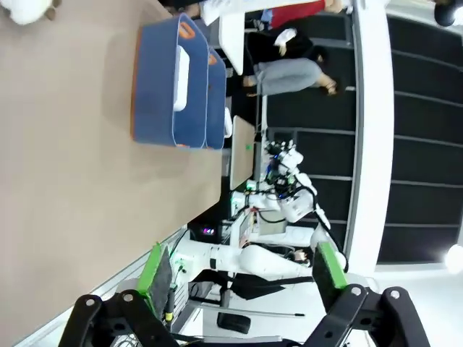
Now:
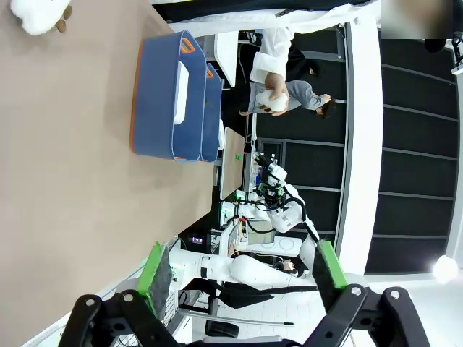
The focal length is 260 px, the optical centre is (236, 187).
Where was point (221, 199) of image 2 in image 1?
[231, 190]
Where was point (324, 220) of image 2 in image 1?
[336, 209]
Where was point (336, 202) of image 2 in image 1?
[347, 191]
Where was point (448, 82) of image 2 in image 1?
[457, 68]
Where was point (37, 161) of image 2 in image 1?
[30, 152]
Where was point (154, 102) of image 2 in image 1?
[153, 88]
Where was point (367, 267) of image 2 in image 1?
[380, 257]
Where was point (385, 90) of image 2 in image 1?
[396, 76]
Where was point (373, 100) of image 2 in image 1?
[384, 86]
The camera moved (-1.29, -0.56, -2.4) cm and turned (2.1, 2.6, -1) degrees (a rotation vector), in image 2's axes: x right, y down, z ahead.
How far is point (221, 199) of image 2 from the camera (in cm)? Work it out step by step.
In image 1: (231, 190)
Lens distortion: small
Corrected for the turn = (231, 190) rotated by (-2.1, -2.6, 1) degrees = (219, 199)
Disparity in x = 219 - 221 = -2 px, too small to triangulate
Depth ≈ 214.1 cm
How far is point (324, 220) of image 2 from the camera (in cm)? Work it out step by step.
In image 1: (336, 209)
Lens distortion: too large to triangulate
Depth ≈ 443.9 cm
